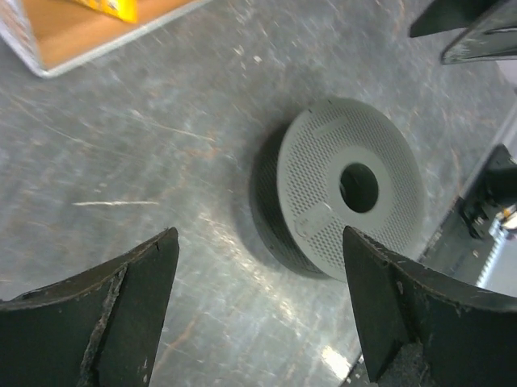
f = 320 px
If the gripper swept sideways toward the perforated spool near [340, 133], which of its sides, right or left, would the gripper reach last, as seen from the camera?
Right.
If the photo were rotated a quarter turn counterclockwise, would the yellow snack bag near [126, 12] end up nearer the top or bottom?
Bottom.
